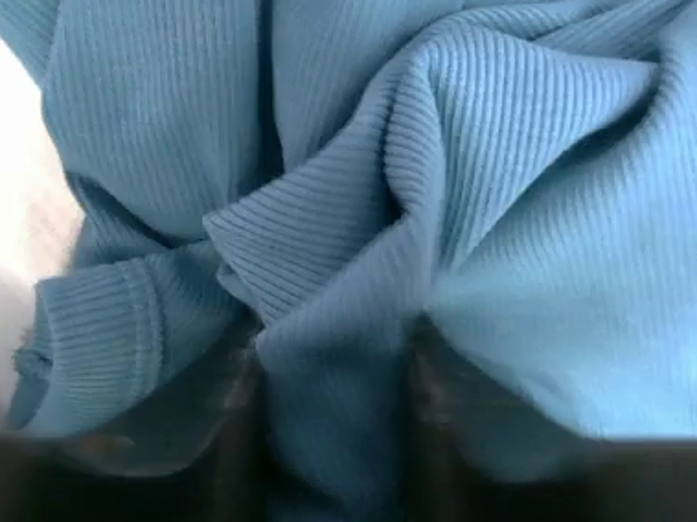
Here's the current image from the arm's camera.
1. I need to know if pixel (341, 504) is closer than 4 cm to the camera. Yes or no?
no
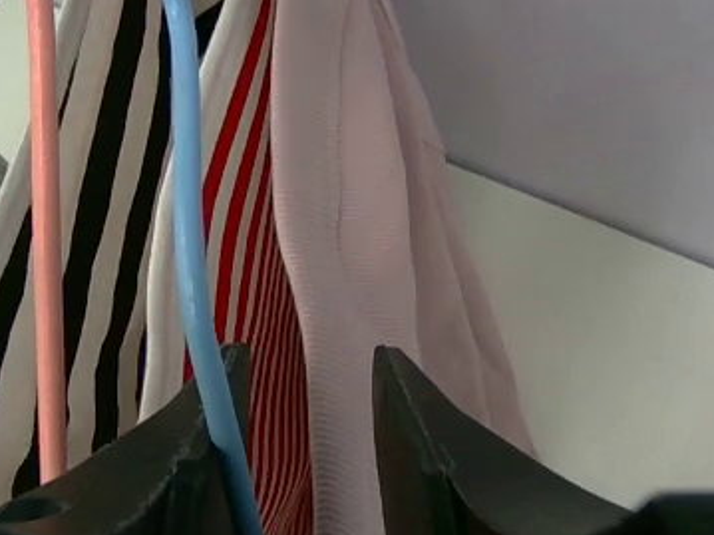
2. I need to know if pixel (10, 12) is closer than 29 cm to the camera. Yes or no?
no
